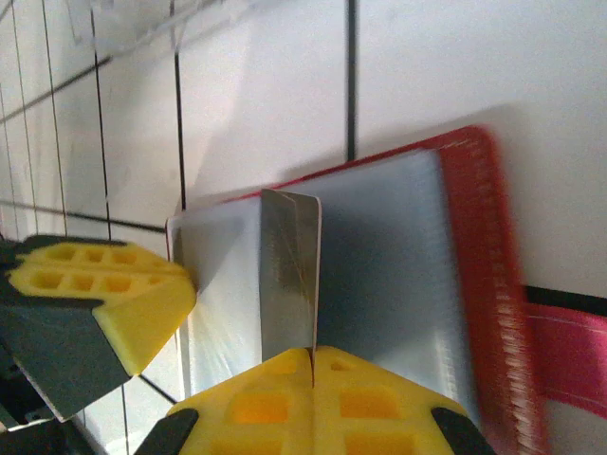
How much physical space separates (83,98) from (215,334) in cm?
20.7

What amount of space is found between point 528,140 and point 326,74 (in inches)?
2.45

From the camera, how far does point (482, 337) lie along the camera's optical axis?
0.09 meters

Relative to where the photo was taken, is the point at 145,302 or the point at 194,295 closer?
the point at 145,302

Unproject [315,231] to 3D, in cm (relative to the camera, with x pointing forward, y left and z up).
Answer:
(8.9, -0.3, 0.0)

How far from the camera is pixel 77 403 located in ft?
0.46

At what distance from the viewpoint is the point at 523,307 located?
0.08 m

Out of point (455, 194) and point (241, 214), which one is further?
point (241, 214)

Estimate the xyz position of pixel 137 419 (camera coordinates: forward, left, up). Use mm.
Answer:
(254, 113, -129)

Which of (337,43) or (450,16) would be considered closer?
(450,16)

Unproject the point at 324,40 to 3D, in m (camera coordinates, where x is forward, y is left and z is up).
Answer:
(0.116, -0.007, 0.060)

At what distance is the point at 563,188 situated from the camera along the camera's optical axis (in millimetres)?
78

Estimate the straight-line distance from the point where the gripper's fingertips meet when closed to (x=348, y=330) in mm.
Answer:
22

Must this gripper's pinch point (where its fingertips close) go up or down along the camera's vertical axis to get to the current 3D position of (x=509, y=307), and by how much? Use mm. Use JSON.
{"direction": "up", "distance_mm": 17}

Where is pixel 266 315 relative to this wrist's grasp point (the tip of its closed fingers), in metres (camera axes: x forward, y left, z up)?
(0.033, 0.014, 0.006)

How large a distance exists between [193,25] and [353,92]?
0.310 ft

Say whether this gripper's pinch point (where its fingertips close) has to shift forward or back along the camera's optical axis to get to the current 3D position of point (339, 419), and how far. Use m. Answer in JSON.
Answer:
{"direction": "back", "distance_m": 0.033}

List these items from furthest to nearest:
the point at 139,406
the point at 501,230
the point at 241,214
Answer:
the point at 139,406
the point at 241,214
the point at 501,230

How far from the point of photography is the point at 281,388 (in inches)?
2.78

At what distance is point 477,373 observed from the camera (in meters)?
0.09

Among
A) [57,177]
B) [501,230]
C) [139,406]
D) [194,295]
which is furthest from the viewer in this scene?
[57,177]

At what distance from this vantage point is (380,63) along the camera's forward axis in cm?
10.4

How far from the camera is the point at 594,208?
75mm

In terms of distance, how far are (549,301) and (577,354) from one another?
0.46 inches

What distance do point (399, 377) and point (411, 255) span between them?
0.03 m

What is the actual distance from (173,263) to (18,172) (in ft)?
1.24

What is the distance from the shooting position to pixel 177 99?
17.7 centimetres
